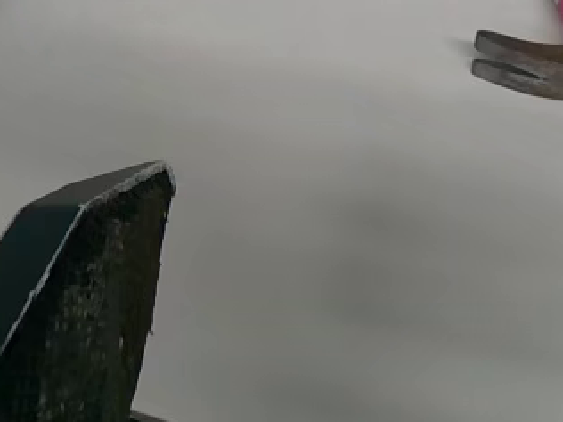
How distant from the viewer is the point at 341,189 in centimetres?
18.3

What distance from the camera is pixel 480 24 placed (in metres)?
0.211

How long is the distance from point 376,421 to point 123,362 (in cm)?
8.2

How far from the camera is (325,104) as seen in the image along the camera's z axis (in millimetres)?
201

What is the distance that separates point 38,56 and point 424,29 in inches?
4.75

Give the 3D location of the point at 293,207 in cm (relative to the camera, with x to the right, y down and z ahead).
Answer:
(0.3, -0.1, 18.1)

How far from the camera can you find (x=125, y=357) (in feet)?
0.275

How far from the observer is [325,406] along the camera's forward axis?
15.3 cm

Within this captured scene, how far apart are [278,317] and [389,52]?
0.093m

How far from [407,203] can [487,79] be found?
0.167 feet

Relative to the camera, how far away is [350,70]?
0.679ft

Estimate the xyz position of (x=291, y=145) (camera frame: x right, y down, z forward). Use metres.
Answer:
(0.003, -0.018, 0.193)

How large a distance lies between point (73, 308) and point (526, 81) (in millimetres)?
161

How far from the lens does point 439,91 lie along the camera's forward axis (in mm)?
199

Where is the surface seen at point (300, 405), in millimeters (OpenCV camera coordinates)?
(4, 41, 154)

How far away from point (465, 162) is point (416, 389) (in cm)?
6.4

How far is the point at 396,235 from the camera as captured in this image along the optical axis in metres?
0.173

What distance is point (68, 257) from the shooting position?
6.9 cm
